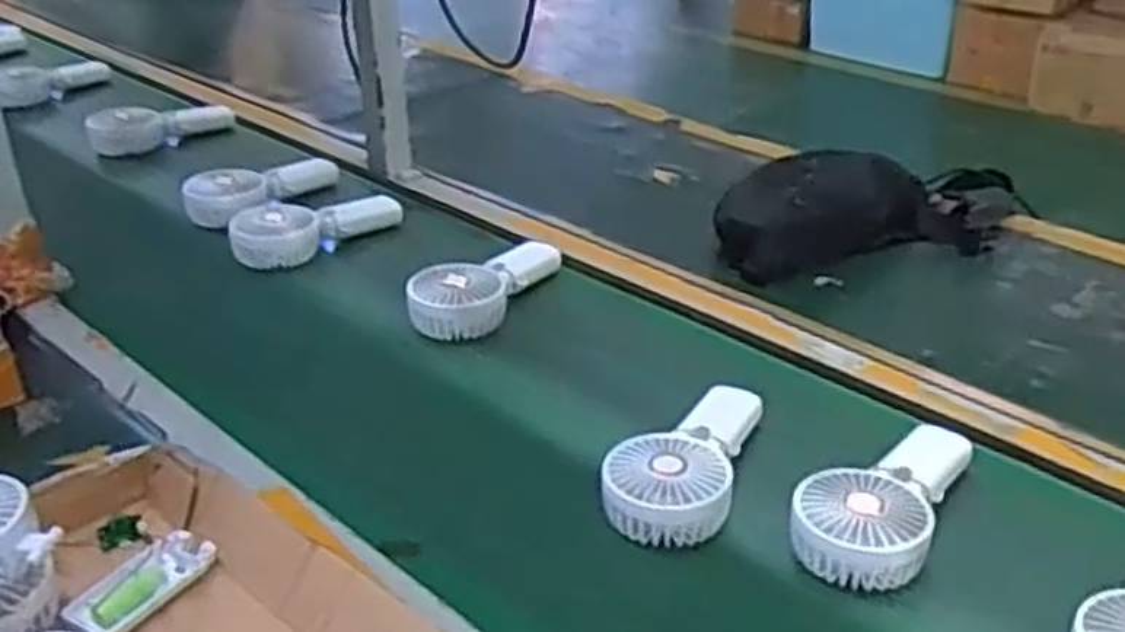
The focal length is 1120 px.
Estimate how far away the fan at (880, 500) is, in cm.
78.2
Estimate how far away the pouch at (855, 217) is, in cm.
115.4
